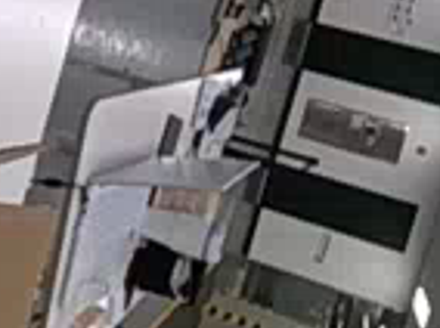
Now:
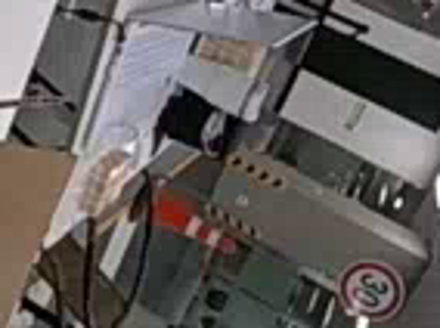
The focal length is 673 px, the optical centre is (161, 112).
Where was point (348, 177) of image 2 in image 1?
[328, 313]
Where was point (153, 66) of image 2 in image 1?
[116, 222]
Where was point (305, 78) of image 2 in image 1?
[267, 217]
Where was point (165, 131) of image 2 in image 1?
[135, 283]
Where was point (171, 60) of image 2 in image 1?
[133, 214]
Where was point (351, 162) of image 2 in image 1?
[327, 296]
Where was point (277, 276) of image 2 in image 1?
out of view
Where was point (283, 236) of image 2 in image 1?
out of view
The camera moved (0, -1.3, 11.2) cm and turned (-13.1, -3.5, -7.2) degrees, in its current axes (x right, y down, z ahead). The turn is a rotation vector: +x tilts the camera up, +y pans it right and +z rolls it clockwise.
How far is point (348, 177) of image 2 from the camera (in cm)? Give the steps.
Same point in image 1: (328, 313)
Lens distortion: small
With the camera's turn undone = (328, 313) rotated by (13.1, 3.5, 7.2) degrees = (348, 177)
Disparity in x = 348 - 348 = 0 px, too small to triangulate
Depth ~ 1077.7 cm
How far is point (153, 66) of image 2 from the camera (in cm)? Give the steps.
Same point in image 1: (116, 222)
Lens distortion: small
With the camera's turn undone = (116, 222) rotated by (13.1, 3.5, 7.2) degrees = (154, 64)
Disparity in y = 64 - 66 = -2 px, too small to triangulate
Depth ~ 124.9 cm
